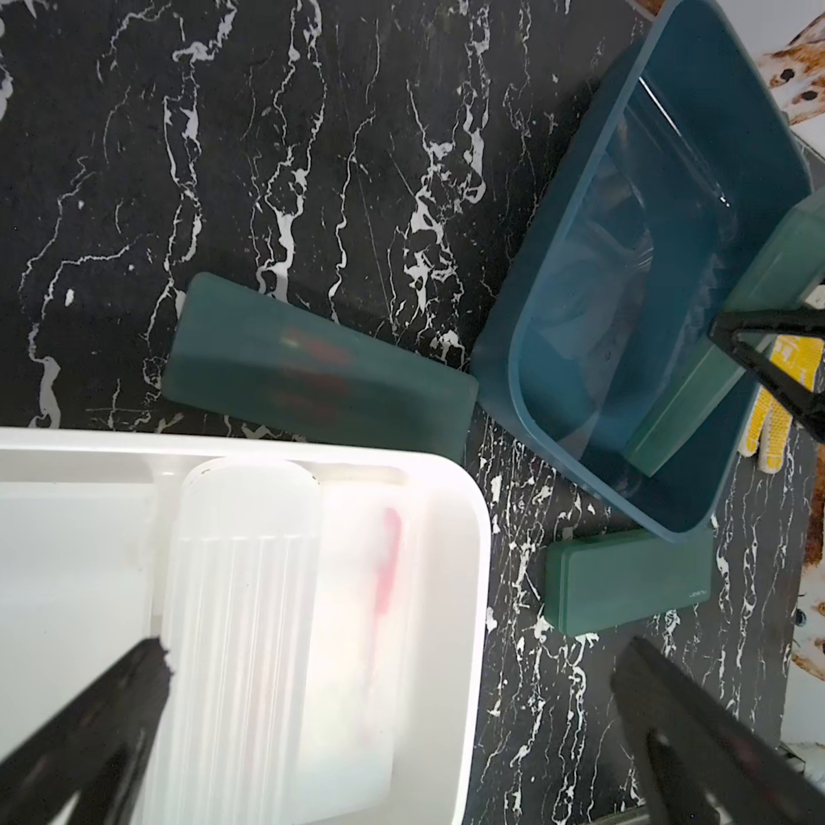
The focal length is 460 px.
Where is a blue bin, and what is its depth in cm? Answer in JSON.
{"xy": [682, 176], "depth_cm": 44.3}
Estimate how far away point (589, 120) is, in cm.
34.4
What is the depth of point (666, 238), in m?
0.439
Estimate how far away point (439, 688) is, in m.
0.304
